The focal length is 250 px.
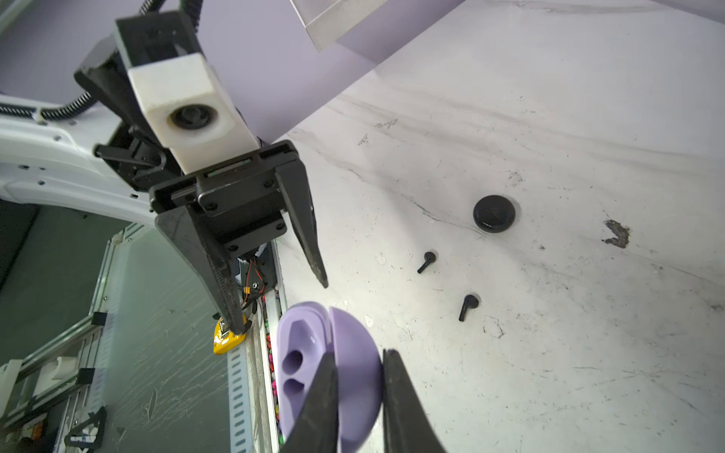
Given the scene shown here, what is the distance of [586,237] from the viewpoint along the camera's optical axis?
294 millimetres

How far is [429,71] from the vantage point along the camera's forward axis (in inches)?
20.25

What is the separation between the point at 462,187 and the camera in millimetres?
383

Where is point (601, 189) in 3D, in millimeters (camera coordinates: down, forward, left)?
(-33, 308, -295)

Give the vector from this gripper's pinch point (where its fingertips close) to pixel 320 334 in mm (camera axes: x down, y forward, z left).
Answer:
(-9, 4, 13)

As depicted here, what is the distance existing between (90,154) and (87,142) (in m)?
0.01

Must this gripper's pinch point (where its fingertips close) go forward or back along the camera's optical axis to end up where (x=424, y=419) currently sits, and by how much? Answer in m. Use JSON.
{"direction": "back", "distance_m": 0.032}

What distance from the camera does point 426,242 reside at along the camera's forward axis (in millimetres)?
371

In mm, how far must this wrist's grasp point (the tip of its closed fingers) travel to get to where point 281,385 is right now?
30

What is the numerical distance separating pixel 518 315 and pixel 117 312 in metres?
0.84

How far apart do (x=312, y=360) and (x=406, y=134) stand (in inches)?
17.13

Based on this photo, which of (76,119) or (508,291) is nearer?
(76,119)

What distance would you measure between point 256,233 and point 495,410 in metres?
0.29

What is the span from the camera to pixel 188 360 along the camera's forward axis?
0.46 meters

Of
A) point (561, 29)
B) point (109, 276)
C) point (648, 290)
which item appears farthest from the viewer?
point (109, 276)

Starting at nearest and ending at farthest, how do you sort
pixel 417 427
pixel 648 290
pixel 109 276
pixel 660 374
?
pixel 417 427 → pixel 660 374 → pixel 648 290 → pixel 109 276

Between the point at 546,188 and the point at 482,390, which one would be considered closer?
the point at 482,390

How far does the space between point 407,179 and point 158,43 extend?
1.193ft

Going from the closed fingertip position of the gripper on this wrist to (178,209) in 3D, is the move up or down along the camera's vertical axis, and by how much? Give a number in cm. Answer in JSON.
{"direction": "up", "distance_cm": 5.6}

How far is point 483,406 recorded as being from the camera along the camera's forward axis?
0.27m

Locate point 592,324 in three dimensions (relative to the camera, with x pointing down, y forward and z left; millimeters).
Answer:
(102, 263, -242)

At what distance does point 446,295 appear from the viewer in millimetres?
330

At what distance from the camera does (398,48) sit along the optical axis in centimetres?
61.8

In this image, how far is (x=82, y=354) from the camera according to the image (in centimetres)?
60.0

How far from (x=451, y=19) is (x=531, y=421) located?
669mm

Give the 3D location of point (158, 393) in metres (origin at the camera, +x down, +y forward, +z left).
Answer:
(0.296, 0.458, 0.360)

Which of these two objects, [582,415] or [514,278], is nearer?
[582,415]
